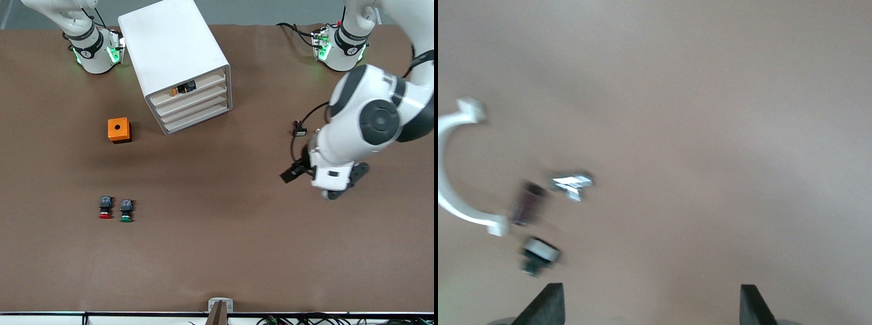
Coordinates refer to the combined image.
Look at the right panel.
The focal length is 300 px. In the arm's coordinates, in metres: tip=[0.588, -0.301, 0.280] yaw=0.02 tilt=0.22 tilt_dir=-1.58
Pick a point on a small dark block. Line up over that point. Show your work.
Small dark block: pixel (525, 201)
Going straight down, the gripper lands at: (664, 171)
Gap right in the image: about -0.201 m
Gap up in the image: about -0.034 m
Image right, in the arm's axes = (cos(yaw), sin(yaw)) = (cos(0.02), sin(0.02)) = (1.000, 0.020)
Image up, in the arm's axes = (-sin(yaw), cos(yaw)) = (-0.020, 1.000)
Move = gap right * image right + gap up * image up = -0.201 * (1.000, 0.020) + (-0.034) * (-0.020, 1.000) = (-0.200, -0.038) m
Goal = tip + move = (0.588, -0.301) + (-0.200, -0.038) = (0.388, -0.339) m
Distance to move = sqrt((-0.200)^2 + (-0.038)^2) = 0.204 m
Lined up before the move (within 0.02 m)? 0.204 >= 0.02, so no
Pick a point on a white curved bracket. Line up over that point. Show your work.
White curved bracket: pixel (441, 181)
Going straight down, the gripper lands at: (664, 171)
Gap right in the image: about -0.333 m
Gap up in the image: about -0.007 m
Image right, in the arm's axes = (cos(yaw), sin(yaw)) = (cos(0.02), sin(0.02)) = (1.000, 0.020)
Image up, in the arm's axes = (-sin(yaw), cos(yaw)) = (-0.020, 1.000)
Move = gap right * image right + gap up * image up = -0.333 * (1.000, 0.020) + (-0.007) * (-0.020, 1.000) = (-0.333, -0.014) m
Goal = tip + move = (0.588, -0.301) + (-0.333, -0.014) = (0.255, -0.315) m
Distance to move = sqrt((-0.333)^2 + (-0.014)^2) = 0.333 m
Lined up before the move (within 0.02 m)? 0.333 >= 0.02, so no
